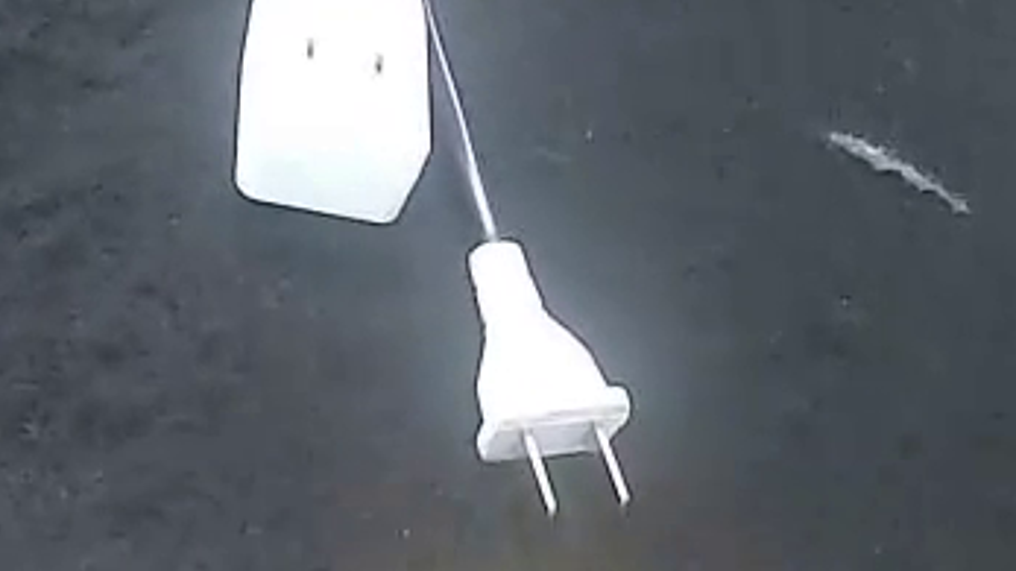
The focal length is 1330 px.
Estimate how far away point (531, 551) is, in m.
0.217
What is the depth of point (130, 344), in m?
0.216
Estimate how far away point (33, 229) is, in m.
0.221
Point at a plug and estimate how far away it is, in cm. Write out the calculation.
Position in the image: (546, 379)
Edge pixels: (477, 379), (600, 373)
Span in pixels = √((600 - 477)² + (379 - 373)²) = 123 px
Actual span ≈ 2.0 cm
Distance = focal length · actual span / span in pixels = 1330 · 2.0 / 123 = 21.6 cm
